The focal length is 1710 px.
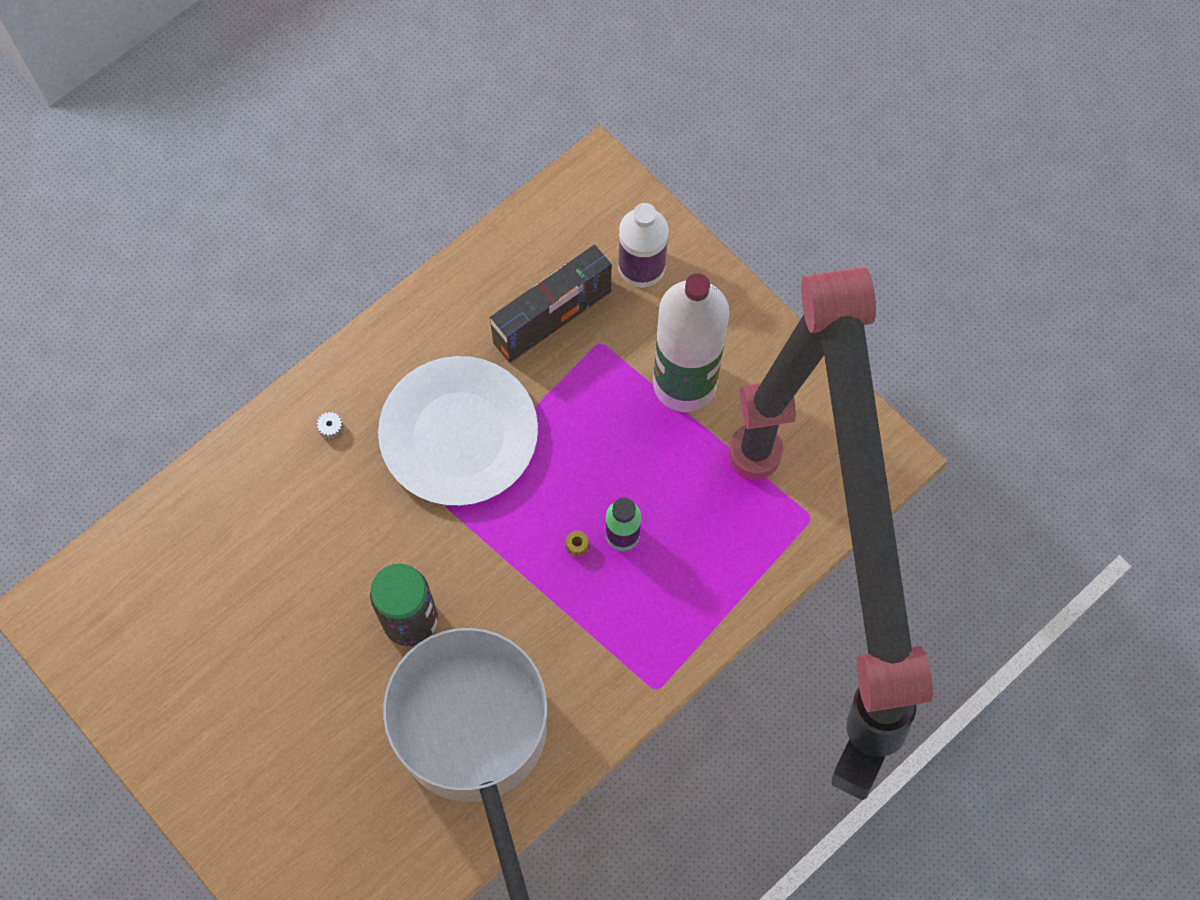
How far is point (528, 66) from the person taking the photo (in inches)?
127.06

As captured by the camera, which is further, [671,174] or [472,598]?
[671,174]

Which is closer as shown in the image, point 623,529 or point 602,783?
point 623,529

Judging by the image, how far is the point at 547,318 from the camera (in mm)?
2327

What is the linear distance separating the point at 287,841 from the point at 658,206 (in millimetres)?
1012

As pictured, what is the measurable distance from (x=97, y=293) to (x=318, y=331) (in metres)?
0.41

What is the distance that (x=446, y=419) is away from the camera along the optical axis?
2336 millimetres

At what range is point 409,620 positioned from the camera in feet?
6.93

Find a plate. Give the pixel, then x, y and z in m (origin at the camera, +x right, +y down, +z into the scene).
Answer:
(458, 430), at (-0.193, -0.027, 2.330)

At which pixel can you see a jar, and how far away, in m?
(404, 604), 2.098 m

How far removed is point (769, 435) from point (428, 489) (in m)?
0.46

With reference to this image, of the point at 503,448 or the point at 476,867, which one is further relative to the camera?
the point at 503,448

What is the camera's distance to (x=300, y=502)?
2299 mm

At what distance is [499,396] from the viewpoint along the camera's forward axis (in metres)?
2.34

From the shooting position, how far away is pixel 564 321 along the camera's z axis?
237.7 cm

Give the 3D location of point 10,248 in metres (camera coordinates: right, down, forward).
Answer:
(-1.065, -0.364, 3.094)

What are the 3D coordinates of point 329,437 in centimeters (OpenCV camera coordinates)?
(-36.6, -1.7, 231.7)

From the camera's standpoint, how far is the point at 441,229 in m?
3.11

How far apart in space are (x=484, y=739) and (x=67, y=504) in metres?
1.10
